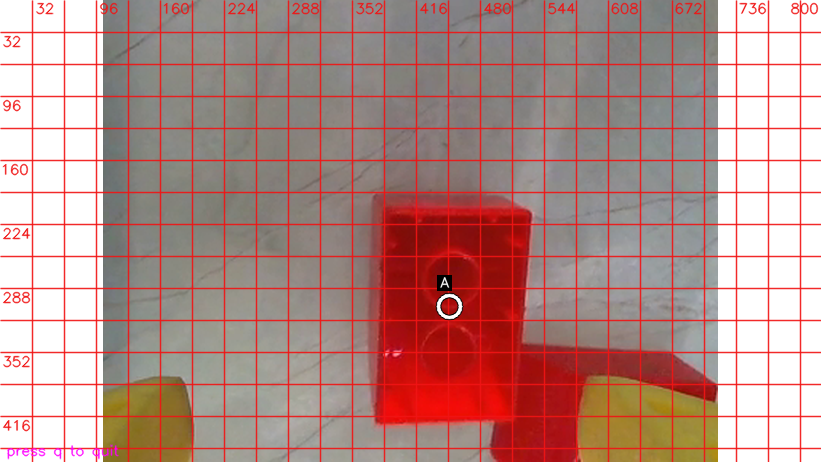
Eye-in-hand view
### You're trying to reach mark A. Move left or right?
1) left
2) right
2

